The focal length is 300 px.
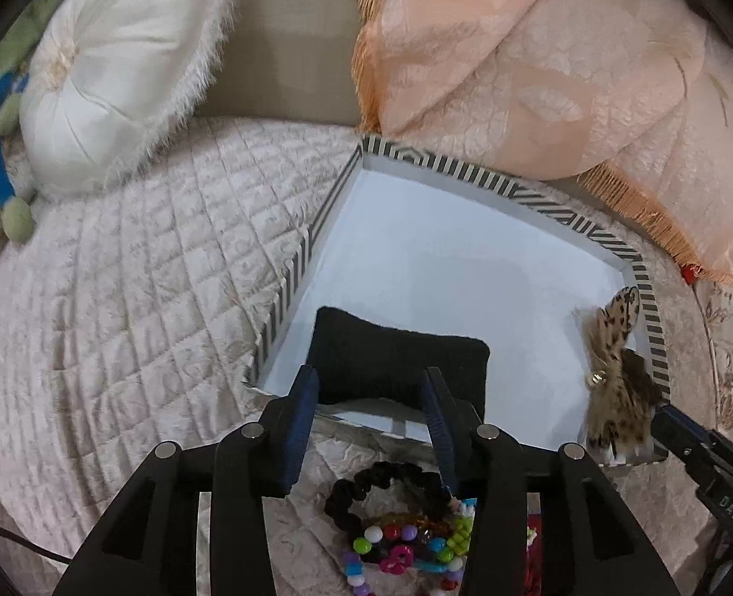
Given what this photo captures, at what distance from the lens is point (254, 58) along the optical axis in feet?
0.919

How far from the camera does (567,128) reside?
9.31 inches

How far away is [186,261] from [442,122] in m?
0.297

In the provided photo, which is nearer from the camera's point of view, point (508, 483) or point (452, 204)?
point (508, 483)

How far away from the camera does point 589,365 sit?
0.636 ft

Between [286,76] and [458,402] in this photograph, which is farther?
[286,76]

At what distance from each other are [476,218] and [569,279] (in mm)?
109

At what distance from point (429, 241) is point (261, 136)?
24.3cm

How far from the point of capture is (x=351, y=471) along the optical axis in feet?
0.495

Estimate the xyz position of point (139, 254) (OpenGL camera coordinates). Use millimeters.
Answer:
(-197, 39, -205)

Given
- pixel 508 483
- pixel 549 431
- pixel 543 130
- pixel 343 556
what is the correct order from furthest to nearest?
pixel 543 130
pixel 549 431
pixel 343 556
pixel 508 483

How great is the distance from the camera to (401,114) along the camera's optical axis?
0.289m

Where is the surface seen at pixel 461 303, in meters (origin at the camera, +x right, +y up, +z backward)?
(0.068, -0.004, -0.210)

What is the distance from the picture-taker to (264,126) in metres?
0.330

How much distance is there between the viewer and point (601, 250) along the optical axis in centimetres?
25.4

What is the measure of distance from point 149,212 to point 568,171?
46.0cm

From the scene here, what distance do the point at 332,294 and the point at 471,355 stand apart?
3.84 inches

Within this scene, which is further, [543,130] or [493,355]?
[543,130]

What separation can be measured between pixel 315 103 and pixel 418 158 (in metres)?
0.193

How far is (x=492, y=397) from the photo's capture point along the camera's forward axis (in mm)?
178

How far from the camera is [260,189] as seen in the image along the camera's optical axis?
0.831 ft

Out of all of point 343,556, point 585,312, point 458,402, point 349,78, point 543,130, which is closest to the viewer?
point 458,402

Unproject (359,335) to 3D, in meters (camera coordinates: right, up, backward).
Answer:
(-0.004, -0.020, -0.157)
